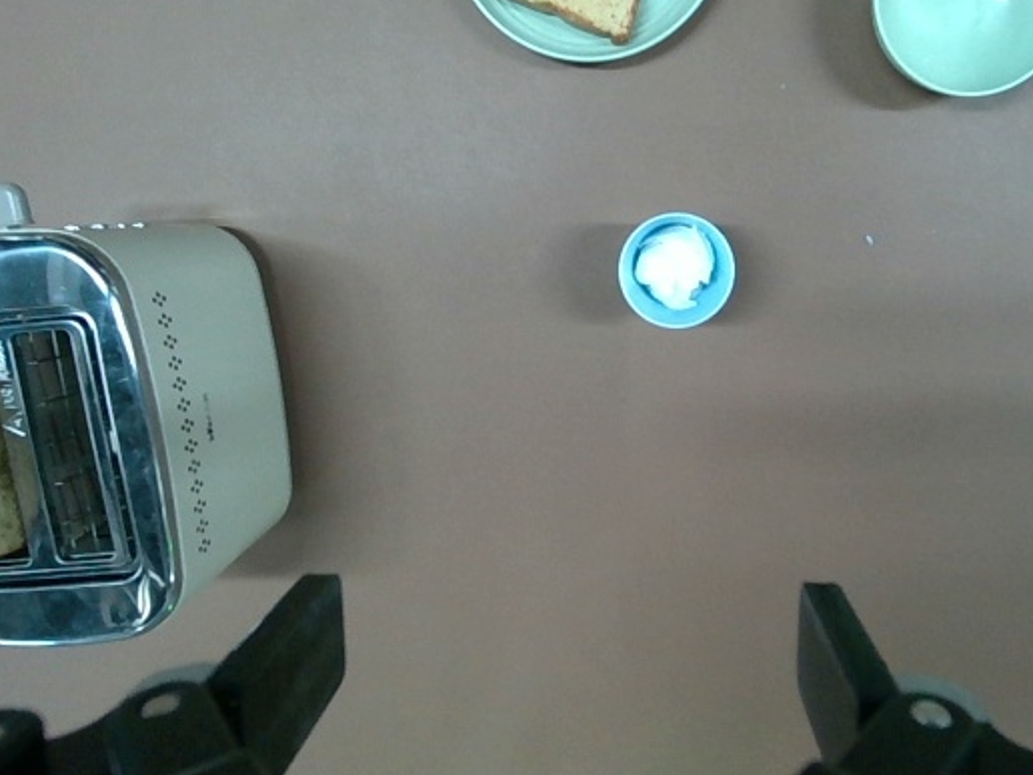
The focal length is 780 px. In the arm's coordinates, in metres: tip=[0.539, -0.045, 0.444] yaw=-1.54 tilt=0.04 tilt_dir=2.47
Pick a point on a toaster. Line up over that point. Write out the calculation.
Toaster: at (131, 453)
Where the gripper would land: (623, 342)
Gap right in the image ≈ -0.282 m
Gap up in the image ≈ -0.036 m
Image right, in the arm's axes = (cos(yaw), sin(yaw)) = (cos(-1.54), sin(-1.54)) = (0.031, -1.000)
Image up, in the arm's axes = (-sin(yaw), cos(yaw)) = (1.000, 0.031)
Move = gap right · image right + gap up · image up = -0.282 · (0.031, -1.000) + (-0.036) · (1.000, 0.031) = (-0.045, 0.281) m
New position = tip + move = (0.539, -0.045) + (-0.045, 0.281) = (0.494, 0.236) m
Distance to move = √((-0.045)² + 0.281²) = 0.285 m
Lined up to begin with (within 0.02 m)? 0.285 ≥ 0.02, so no
